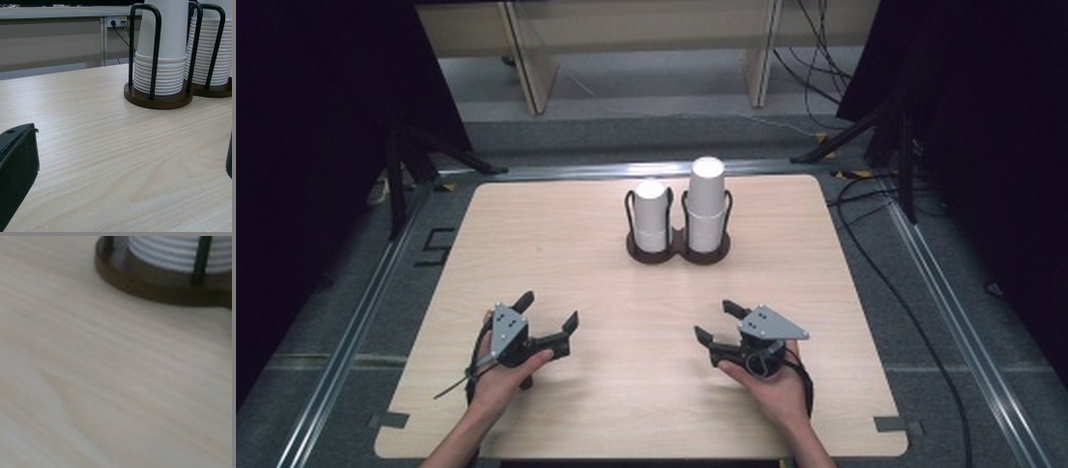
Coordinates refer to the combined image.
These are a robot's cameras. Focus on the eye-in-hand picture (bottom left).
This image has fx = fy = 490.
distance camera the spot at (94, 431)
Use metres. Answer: It's 0.191 metres away.
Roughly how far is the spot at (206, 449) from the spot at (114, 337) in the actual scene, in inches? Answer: ~3.3 inches
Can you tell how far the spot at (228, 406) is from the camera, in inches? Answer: It's roughly 8.3 inches from the lens.
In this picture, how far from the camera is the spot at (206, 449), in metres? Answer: The spot at (206, 449) sits about 0.188 metres away.
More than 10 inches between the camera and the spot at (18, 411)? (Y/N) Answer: N
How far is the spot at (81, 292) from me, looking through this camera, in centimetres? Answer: The camera is 28.6 centimetres from the spot at (81, 292).
